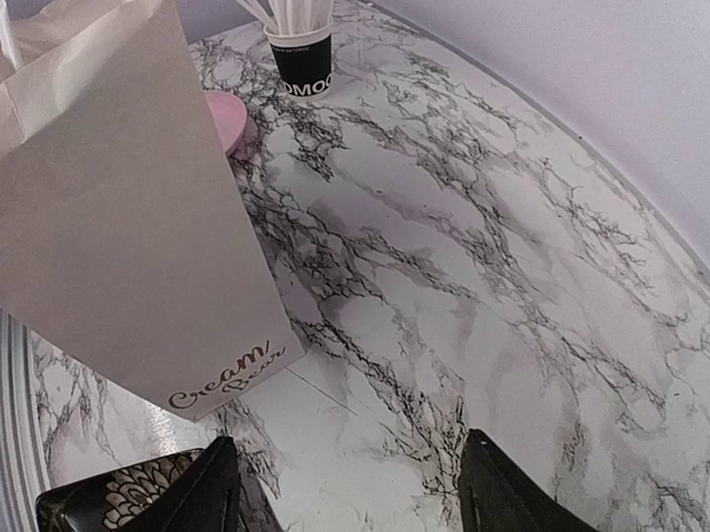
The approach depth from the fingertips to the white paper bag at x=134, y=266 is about sixty-three millimetres.
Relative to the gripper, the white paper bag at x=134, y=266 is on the left.
